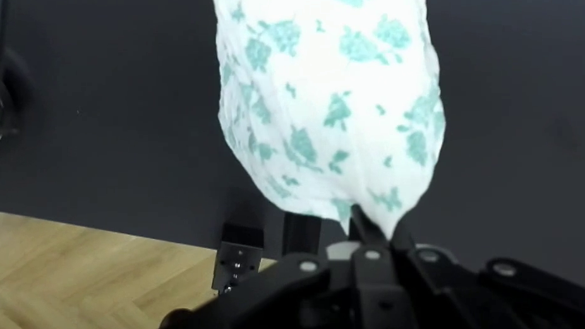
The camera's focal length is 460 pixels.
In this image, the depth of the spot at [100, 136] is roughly 44.8 centimetres.
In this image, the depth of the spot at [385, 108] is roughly 17.3 centimetres.
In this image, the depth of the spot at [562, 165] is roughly 49.0 centimetres.
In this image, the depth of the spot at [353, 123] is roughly 17.3 centimetres.
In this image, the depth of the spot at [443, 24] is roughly 42.2 centimetres.
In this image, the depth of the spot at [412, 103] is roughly 17.4 centimetres.
